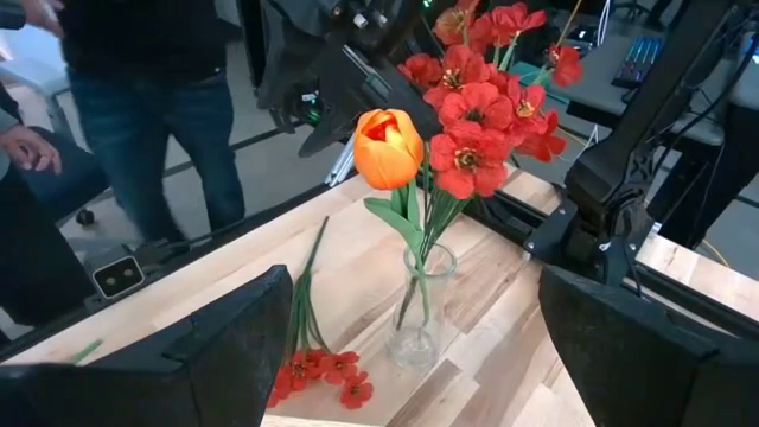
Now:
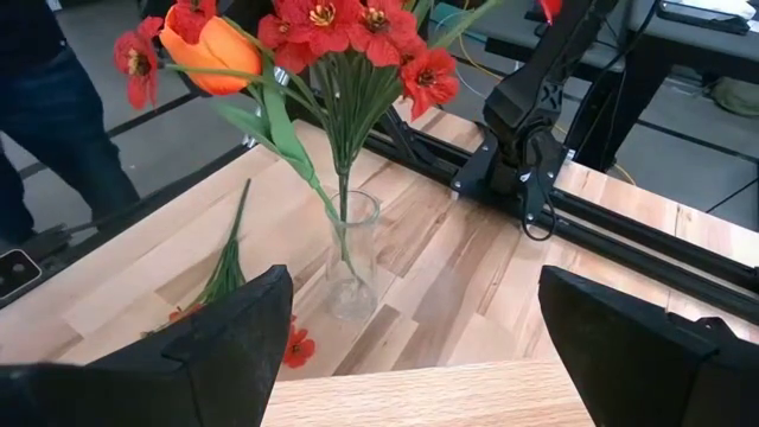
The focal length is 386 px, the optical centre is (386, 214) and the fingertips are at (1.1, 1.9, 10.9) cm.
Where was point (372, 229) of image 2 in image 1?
[446, 282]
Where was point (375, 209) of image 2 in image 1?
[452, 263]
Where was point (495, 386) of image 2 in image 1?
out of view
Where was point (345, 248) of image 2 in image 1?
[412, 295]
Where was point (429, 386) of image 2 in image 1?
out of view
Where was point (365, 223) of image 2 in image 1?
[441, 276]
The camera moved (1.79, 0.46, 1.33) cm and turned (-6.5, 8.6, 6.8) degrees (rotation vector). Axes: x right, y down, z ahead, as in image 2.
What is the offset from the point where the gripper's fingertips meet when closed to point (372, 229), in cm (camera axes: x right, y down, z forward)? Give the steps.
Match in image 1: (446, 282)
Lens distortion: small
Without the rotation = (446, 282) rotated by (6.5, -8.6, -6.8) degrees = (392, 233)
Disparity in x = 392 - 372 = 20 px
Pixels from centre = 392 - 386 = 6 px
Depth = (focal length × move right - pixels from centre × move ahead) / disparity = (386 × 1.79 - 6 × 1.33) / 20 = (690.94 - 7.98) / 20 = 682.96 / 20 = 34.1 cm
Right of the camera = (x - centre x) × depth / focal length = (372 - 386) × 34.1 / 386 = -1.2 cm
Down from the camera = (y - centre y) × depth / focal length = (229 - 214) × 34.1 / 386 = 1.3 cm
Offset = (right, down, depth) - fingertips = (-1.2, 1.3, 34.1) - (1.1, 1.9, 10.9) = (-2.3, -0.6, 23.2) cm
Would the fingertips close on that exact spot? no
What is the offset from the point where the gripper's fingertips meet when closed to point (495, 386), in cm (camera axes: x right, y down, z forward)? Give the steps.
Match in image 1: out of view, so can't triangulate
Depth by eye ≈ 22.6 cm
Right of the camera = (x - centre x) × depth / focal length = (495 - 386) × 22.6 / 386 = 6.4 cm
Down from the camera = (y - centre y) × depth / focal length = (386 - 214) × 22.6 / 386 = 10.1 cm
Offset = (right, down, depth) - fingertips = (6.4, 10.1, 22.6) - (1.1, 1.9, 10.9) = (5.3, 8.2, 11.7) cm
Would the fingertips close on that exact spot? no
